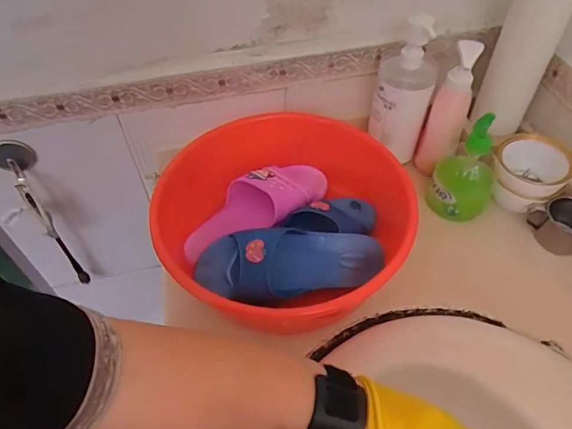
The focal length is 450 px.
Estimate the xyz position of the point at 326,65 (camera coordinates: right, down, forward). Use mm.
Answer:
(59, -219, 667)

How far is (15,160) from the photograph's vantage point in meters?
0.674

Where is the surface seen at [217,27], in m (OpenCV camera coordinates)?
(-0.087, -0.236, 0.571)

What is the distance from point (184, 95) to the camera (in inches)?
25.74

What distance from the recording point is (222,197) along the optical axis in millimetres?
650

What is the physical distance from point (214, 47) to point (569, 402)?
1.991 ft

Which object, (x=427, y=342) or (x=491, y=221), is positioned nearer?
(x=427, y=342)

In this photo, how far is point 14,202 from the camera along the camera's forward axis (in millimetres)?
700

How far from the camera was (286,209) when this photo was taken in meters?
0.627

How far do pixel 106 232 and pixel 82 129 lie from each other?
0.762 ft

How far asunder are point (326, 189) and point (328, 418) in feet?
1.417

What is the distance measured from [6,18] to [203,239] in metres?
0.335

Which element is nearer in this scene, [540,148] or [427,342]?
[427,342]

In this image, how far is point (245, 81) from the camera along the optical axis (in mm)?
660

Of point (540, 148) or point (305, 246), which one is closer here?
point (305, 246)

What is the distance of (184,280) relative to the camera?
19.32 inches

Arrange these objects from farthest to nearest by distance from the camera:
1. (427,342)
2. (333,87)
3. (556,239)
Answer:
(333,87) → (556,239) → (427,342)

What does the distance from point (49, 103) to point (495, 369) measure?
66.2 cm

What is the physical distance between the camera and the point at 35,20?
464mm

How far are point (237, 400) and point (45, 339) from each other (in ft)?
0.727

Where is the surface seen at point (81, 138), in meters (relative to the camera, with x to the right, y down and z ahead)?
(-0.307, -0.113, 0.676)

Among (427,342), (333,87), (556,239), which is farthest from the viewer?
(333,87)

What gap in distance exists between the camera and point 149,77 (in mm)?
635
